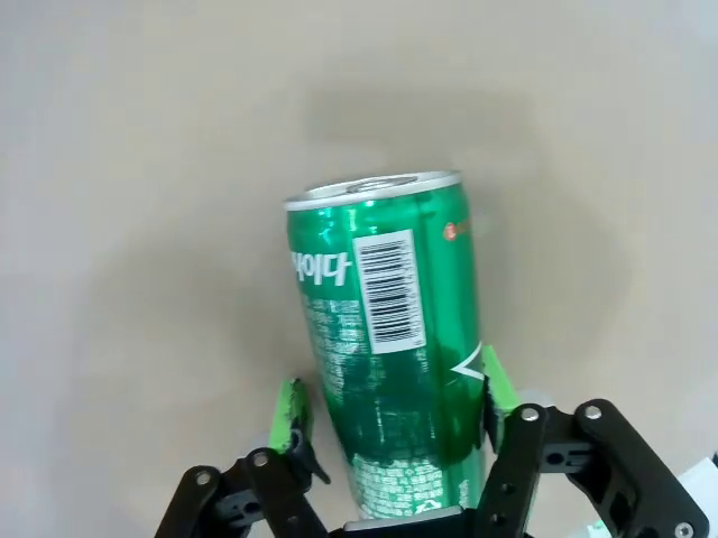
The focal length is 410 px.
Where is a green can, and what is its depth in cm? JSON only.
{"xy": [383, 247], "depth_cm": 9.2}
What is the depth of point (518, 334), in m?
0.155
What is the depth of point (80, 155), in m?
0.126
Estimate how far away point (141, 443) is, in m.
0.165
